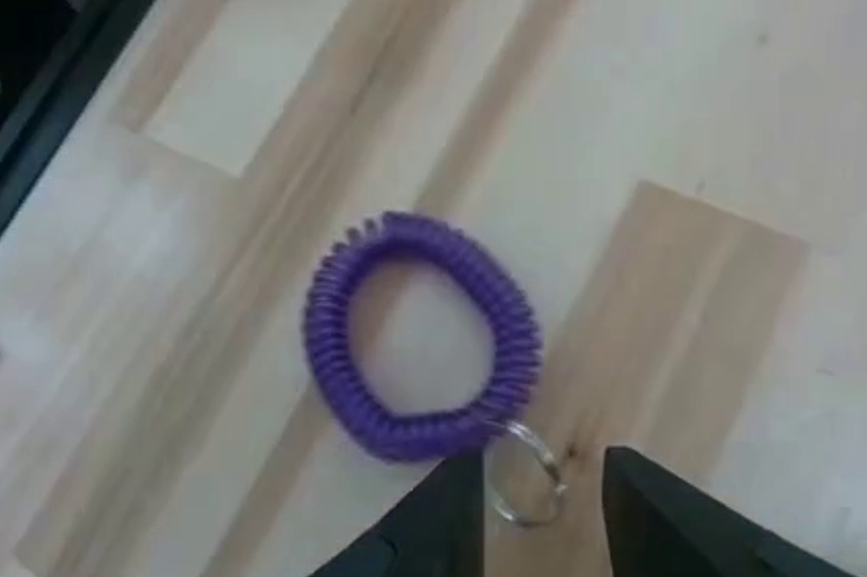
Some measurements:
To face the purple spring keychain seen at (420,366) head-on, the hand should translate 2.4 centimetres to the left and 0.4 centimetres up.
Ignoring sideways offset, the purple spring keychain seen at (420,366) is ahead of the fingertips along the tool axis by 3.5 centimetres.
